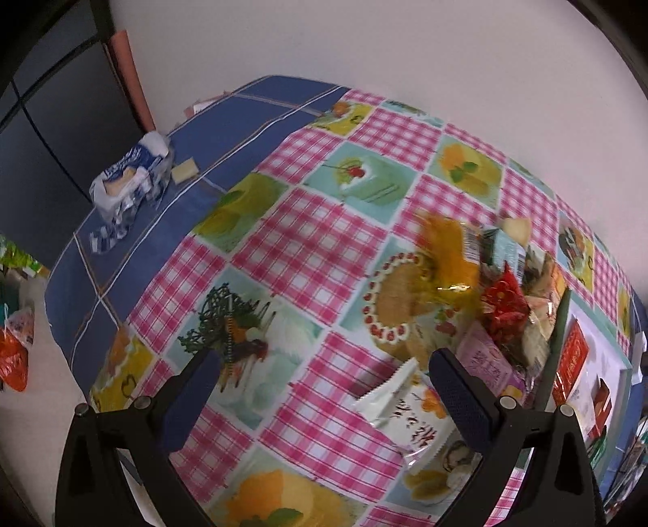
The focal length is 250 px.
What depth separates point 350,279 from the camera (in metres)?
0.233

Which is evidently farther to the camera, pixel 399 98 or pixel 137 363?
pixel 399 98

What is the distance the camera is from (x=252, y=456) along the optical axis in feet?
0.545

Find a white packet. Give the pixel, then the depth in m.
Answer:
(409, 405), 0.170 m

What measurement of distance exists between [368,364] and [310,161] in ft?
0.828

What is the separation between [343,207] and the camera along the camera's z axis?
267mm

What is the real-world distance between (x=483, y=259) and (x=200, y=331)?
0.973 ft

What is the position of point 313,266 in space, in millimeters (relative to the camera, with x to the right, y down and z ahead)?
(-9, -12, 238)

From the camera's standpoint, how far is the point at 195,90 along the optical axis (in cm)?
60.1

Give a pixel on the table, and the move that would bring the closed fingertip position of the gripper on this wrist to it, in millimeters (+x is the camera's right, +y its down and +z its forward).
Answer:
(283, 251), offset (-39, -62, 114)

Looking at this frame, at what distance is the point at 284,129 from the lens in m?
0.335

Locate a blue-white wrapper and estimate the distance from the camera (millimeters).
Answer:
(128,177), 262 millimeters

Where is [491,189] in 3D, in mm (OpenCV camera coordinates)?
(245, -129, 284)

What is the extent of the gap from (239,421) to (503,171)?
48.0cm

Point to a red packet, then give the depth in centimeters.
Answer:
(502, 308), 18.4 centimeters

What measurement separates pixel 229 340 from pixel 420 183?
0.287 metres

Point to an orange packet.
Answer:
(445, 247)

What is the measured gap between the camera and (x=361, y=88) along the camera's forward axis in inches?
15.36

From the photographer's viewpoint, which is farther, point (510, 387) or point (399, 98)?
point (399, 98)

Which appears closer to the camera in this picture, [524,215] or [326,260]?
[326,260]

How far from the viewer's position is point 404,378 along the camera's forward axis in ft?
0.596

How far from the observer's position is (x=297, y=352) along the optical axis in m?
0.205
